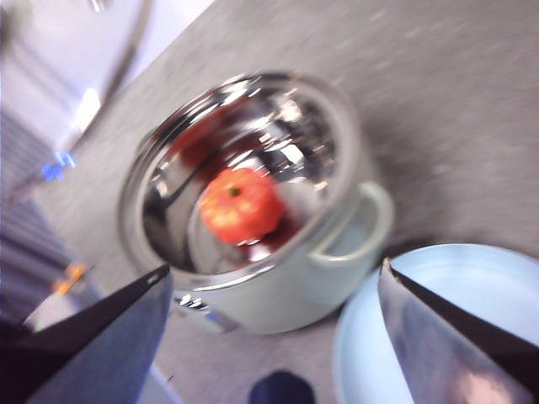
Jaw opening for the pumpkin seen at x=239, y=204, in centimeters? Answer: 7.7 cm
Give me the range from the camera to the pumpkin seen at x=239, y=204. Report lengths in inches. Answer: 13.8 in
